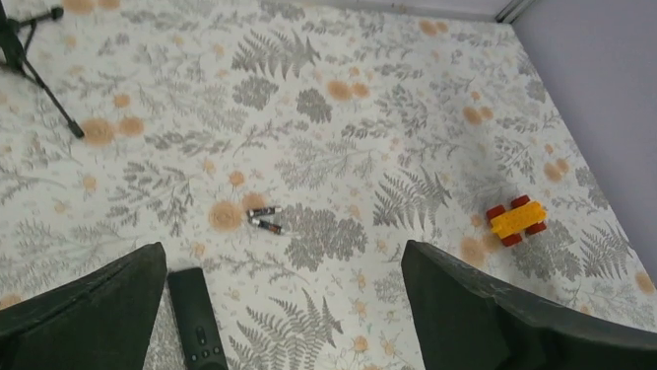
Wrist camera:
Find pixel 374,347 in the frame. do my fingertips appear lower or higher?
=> Higher
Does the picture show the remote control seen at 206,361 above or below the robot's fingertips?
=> Below
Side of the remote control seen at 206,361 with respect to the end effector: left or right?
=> Left
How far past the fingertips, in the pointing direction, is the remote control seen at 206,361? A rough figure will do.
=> 0.07 meters
